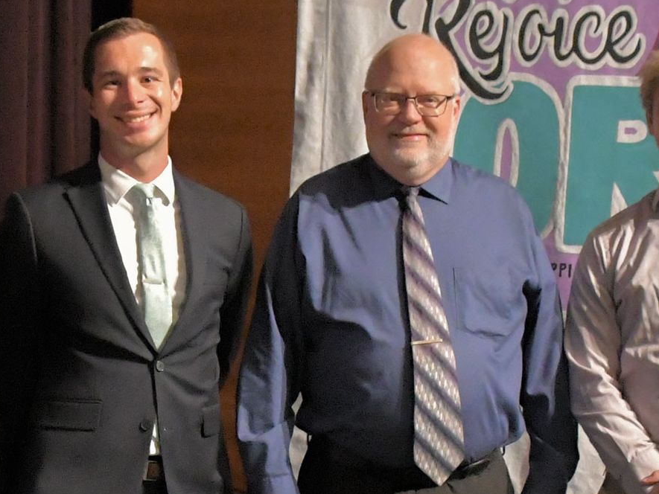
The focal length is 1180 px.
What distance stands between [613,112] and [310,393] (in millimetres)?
1626

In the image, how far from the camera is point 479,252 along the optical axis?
7.50 ft

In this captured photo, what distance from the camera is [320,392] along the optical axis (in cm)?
223

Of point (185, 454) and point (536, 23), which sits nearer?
point (185, 454)

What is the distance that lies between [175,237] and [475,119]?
147 cm

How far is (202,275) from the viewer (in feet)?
7.29

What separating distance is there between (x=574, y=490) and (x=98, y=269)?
6.27 feet

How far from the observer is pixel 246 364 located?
226cm

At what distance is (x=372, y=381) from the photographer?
218 cm

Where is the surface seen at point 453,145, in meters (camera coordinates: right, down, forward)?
(0.36, -0.29, 3.51)

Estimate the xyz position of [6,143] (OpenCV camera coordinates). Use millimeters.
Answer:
(-1051, -339, 3761)

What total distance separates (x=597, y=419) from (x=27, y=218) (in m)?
1.16

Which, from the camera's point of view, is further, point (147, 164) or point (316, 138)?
point (316, 138)

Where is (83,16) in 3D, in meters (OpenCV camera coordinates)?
(-0.85, -0.80, 4.03)

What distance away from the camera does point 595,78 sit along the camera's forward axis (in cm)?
349

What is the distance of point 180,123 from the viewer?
361 centimetres

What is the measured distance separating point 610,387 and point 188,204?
2.95 ft

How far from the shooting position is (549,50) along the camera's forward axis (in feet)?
11.4

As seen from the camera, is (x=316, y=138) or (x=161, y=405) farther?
(x=316, y=138)

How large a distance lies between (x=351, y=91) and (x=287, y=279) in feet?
4.30

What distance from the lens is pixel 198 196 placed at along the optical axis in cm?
232
